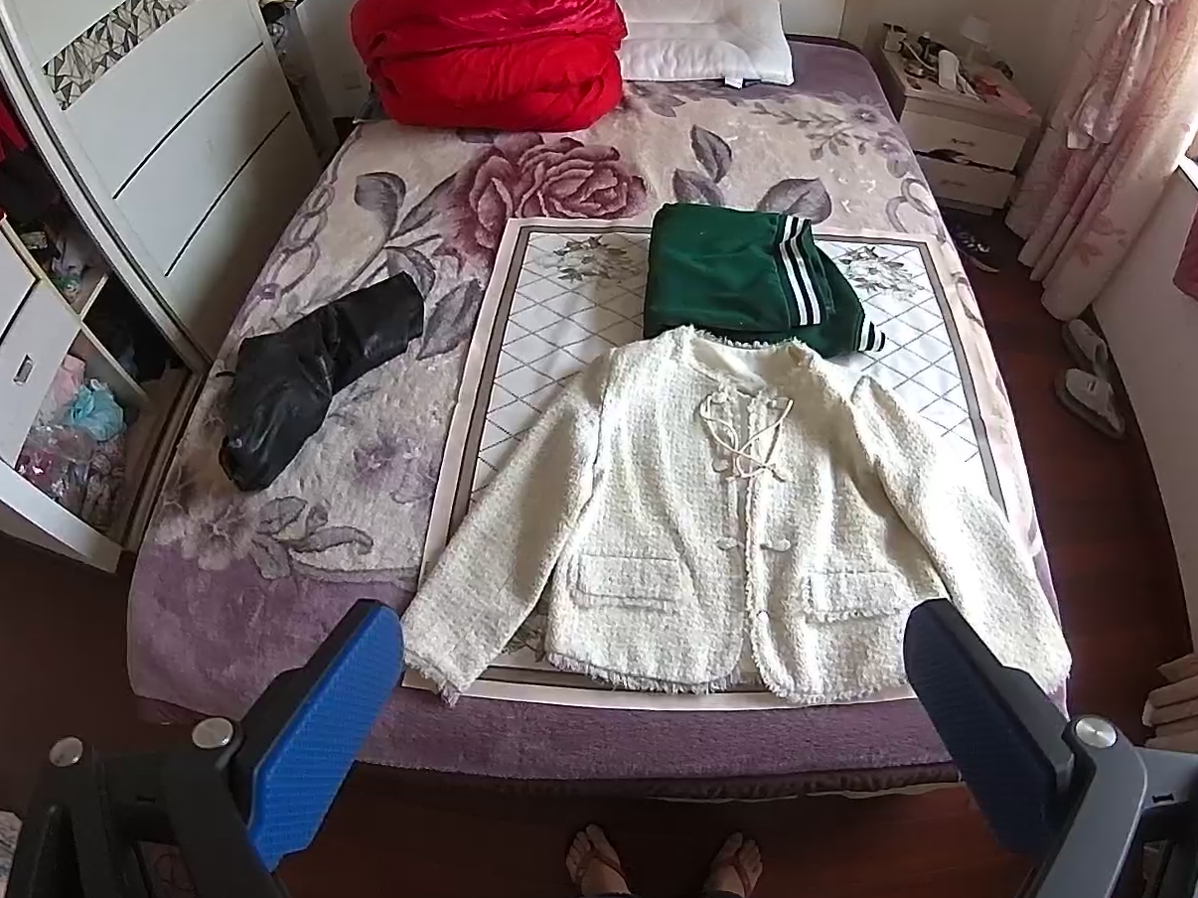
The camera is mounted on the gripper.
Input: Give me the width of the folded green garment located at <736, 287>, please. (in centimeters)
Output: 34.4 centimeters
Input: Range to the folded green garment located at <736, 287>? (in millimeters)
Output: 956 millimeters
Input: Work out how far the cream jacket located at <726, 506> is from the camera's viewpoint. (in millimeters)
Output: 824 millimeters
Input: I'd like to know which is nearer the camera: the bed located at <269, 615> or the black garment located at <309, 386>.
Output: the bed
